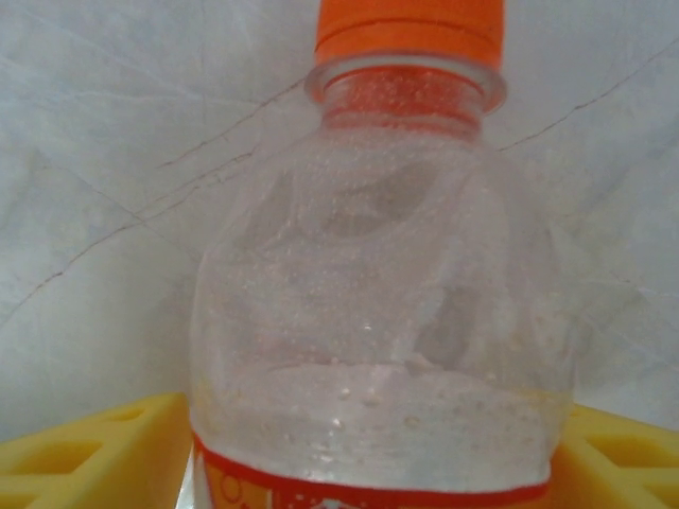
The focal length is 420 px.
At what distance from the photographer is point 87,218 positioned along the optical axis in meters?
0.092

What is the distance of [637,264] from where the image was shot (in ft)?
0.309

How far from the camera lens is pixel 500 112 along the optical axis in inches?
3.48

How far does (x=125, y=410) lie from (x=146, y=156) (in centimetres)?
5.2

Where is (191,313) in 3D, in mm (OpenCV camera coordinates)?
(-33, 13, 96)

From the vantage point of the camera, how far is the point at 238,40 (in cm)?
8.6

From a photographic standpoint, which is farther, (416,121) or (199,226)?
(199,226)

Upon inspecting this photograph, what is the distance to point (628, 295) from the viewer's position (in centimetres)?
9.5

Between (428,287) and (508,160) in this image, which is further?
(508,160)

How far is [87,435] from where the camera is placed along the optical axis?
0.231ft

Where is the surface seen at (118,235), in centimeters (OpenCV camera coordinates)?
(-4.8, -0.4, 9.3)

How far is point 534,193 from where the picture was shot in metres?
0.091

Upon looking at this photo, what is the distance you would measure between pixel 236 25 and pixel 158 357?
0.247 ft

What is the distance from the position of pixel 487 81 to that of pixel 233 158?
5.2 centimetres

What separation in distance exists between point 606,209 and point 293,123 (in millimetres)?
72

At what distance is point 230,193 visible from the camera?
9.1 centimetres

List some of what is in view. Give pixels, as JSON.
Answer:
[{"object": "clear orange-capped bottle", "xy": [382, 298]}]
